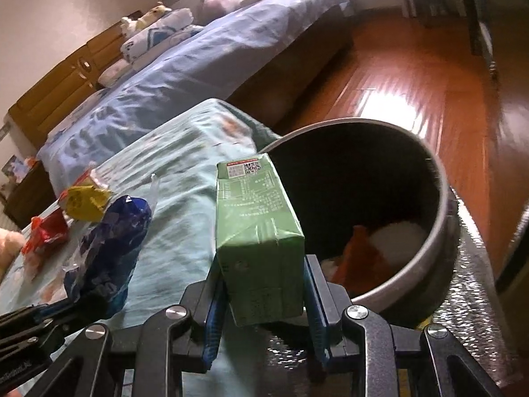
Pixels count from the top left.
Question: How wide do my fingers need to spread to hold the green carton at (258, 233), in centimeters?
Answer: 3.0 centimeters

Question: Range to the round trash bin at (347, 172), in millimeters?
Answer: 292 millimeters

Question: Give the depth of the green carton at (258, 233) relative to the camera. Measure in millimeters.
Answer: 97 millimeters

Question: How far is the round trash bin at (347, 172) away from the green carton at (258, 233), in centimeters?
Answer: 22.0 centimeters

